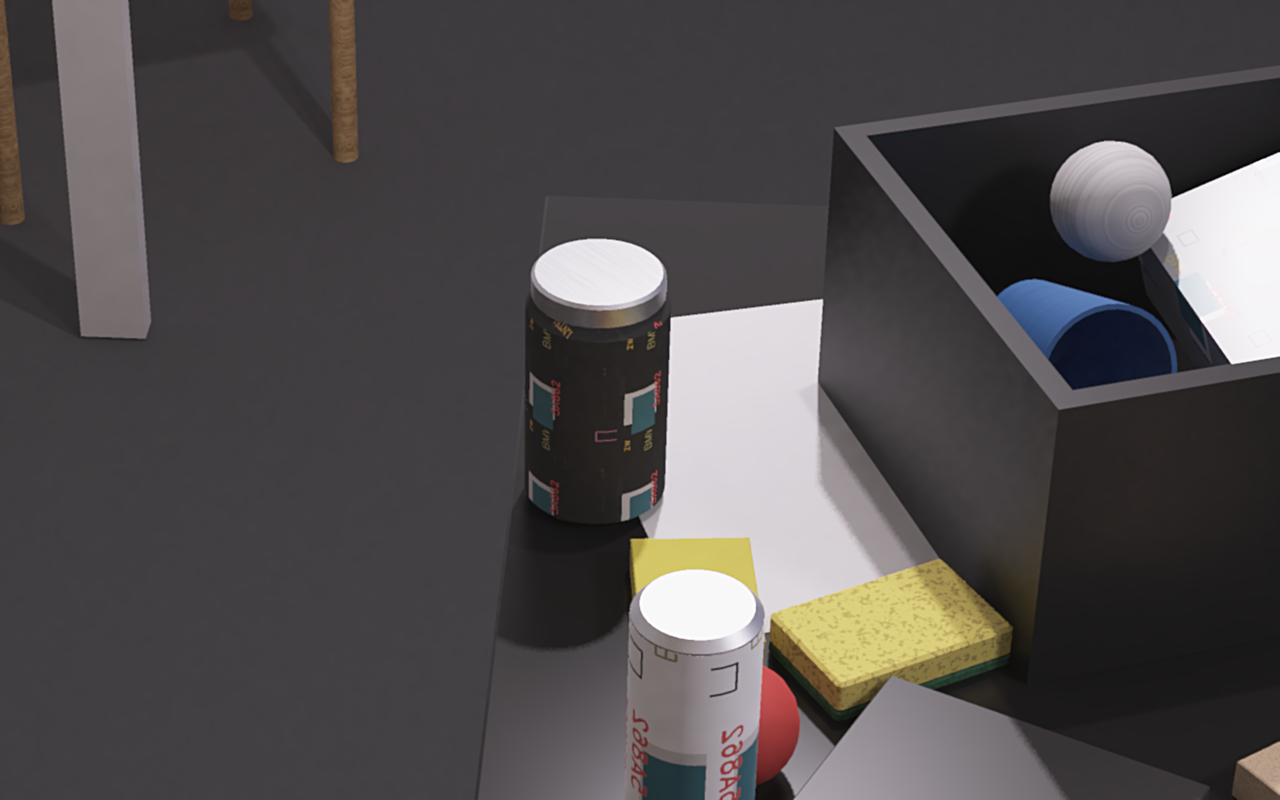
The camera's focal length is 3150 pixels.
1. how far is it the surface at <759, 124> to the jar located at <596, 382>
1.97m
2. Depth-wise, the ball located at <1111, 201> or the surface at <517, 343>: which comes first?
the ball located at <1111, 201>
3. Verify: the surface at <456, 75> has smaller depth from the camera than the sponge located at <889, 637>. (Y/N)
N
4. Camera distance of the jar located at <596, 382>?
1.68m
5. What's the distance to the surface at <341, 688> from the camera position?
2.73m
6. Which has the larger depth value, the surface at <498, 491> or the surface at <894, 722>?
the surface at <498, 491>
